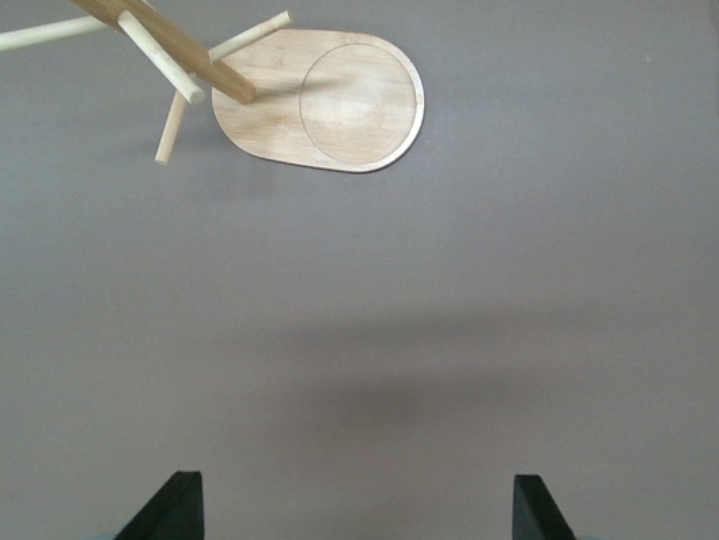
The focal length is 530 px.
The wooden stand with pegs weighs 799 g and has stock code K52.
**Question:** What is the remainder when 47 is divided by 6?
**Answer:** The remainder is 5, since 6 times 7 is 42.

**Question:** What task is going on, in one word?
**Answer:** Unclear

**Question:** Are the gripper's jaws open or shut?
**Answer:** Open

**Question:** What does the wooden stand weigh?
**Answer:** The wooden stand weighs 799 g.

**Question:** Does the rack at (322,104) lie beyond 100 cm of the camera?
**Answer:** No.

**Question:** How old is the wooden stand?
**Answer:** Can't tell from the photo

